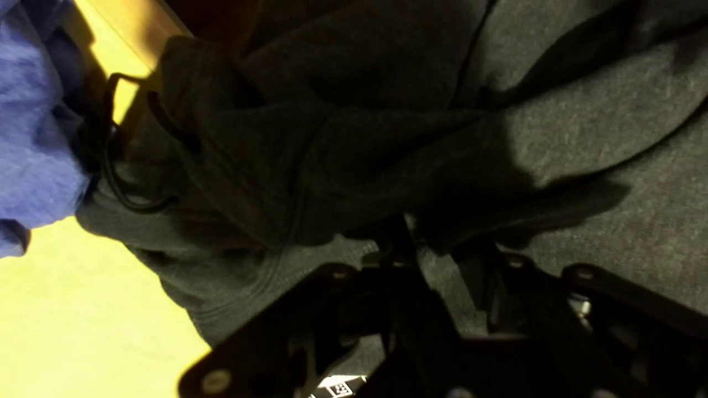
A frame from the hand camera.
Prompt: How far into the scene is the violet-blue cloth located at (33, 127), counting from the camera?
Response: 0.183m

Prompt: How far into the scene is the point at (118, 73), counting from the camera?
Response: 0.266m

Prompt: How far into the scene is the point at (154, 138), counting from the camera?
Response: 0.168m

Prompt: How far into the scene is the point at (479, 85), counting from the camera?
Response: 0.139m

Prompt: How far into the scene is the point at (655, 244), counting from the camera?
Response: 0.146m

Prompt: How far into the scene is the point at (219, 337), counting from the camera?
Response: 0.211m

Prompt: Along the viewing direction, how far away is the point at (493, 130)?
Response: 0.124m

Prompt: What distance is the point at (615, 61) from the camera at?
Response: 0.125m

